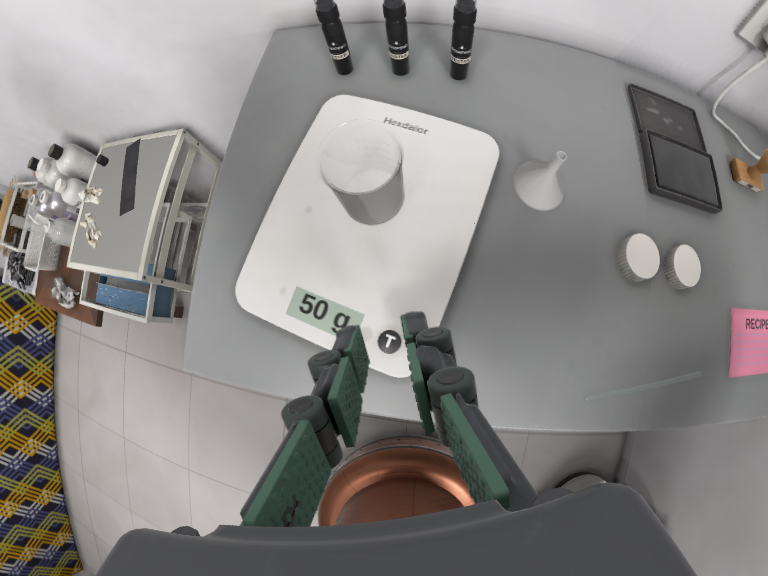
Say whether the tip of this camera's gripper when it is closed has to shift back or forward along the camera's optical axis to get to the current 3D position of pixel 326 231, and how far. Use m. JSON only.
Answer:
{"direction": "forward", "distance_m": 0.101}

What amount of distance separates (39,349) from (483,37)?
2143mm

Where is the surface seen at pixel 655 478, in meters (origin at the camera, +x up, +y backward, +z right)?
(-0.574, -0.675, 0.818)

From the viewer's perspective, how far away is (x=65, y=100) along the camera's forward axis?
0.410 metres

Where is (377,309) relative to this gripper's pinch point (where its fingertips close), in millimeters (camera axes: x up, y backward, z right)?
(17, -89, -5)

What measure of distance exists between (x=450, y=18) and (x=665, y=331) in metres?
0.403

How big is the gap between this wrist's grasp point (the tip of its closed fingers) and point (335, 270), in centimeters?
11.4

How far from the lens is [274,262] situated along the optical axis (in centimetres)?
27.0

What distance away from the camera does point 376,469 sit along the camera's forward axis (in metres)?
0.808

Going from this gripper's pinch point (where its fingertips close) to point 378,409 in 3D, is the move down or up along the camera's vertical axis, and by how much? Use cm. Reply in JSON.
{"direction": "down", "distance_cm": 6.5}

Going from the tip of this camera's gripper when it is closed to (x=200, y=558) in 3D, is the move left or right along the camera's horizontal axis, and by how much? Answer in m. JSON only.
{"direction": "left", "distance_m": 0.029}

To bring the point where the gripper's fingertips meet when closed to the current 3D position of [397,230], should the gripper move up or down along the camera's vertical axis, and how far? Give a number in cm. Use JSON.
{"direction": "up", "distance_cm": 7.8}

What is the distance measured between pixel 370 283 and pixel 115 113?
0.716m

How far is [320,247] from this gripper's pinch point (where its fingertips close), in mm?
130

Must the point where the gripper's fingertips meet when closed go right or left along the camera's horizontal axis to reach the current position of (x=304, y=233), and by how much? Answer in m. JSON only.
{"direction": "left", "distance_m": 0.065}

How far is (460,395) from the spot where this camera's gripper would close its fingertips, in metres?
0.073

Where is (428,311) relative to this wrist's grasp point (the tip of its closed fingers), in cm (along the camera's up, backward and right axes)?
(1.6, -8.5, 3.3)

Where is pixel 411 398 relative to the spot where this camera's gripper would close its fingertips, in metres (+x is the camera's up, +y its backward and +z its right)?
(-0.055, -0.095, 0.022)

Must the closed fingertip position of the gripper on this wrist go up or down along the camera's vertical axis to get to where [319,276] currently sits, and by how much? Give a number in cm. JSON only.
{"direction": "up", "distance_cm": 4.3}

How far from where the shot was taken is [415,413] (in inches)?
10.23
